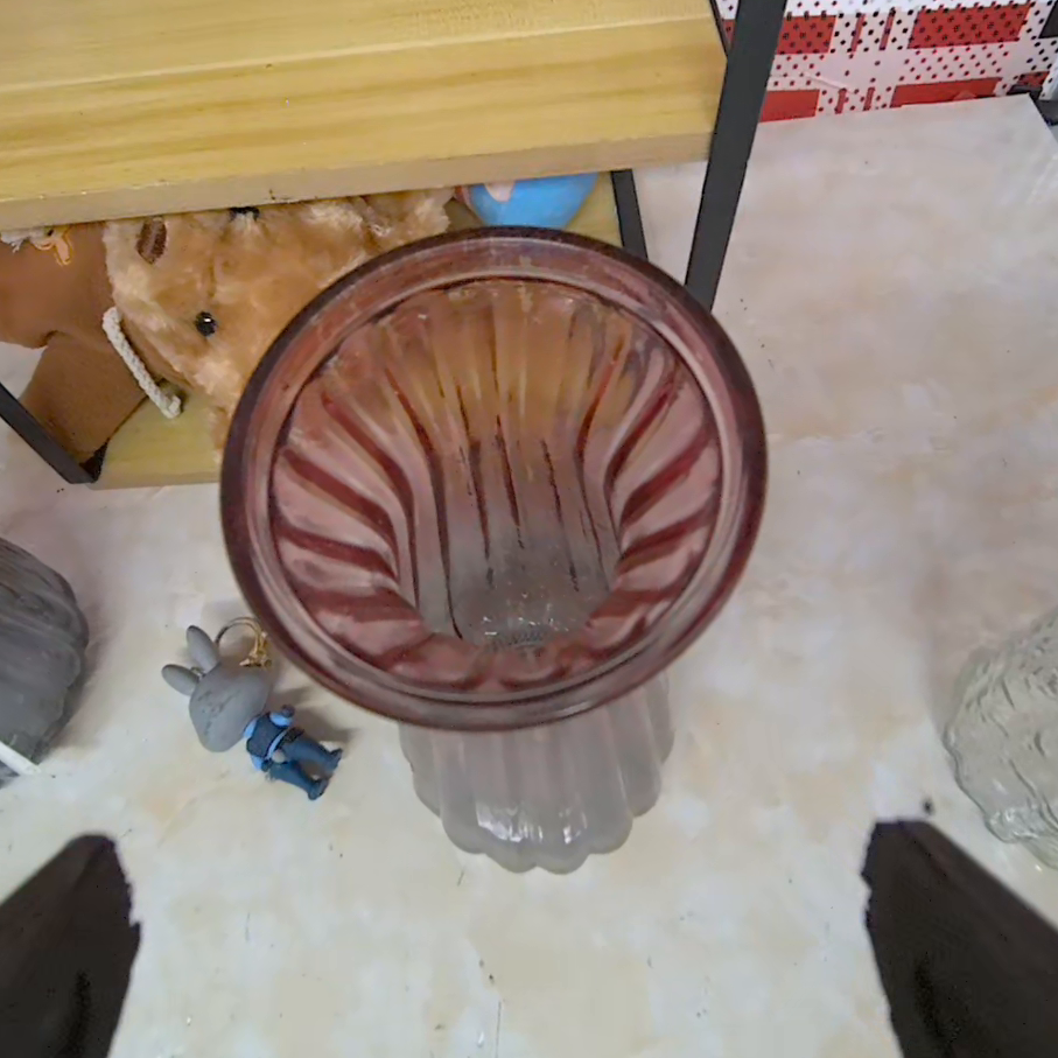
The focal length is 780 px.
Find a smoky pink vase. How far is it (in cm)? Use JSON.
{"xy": [497, 463], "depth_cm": 19.5}
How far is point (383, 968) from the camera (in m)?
0.286
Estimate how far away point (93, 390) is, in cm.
37.3
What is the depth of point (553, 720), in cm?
11.7
